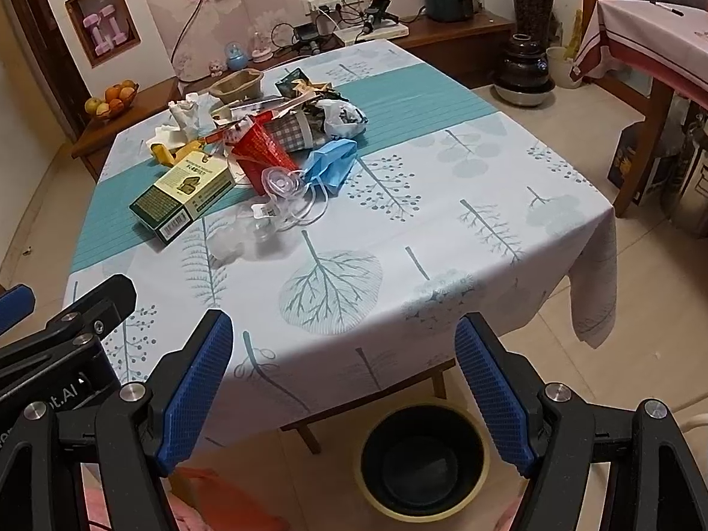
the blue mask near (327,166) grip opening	5 centimeters
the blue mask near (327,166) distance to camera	46 centimeters
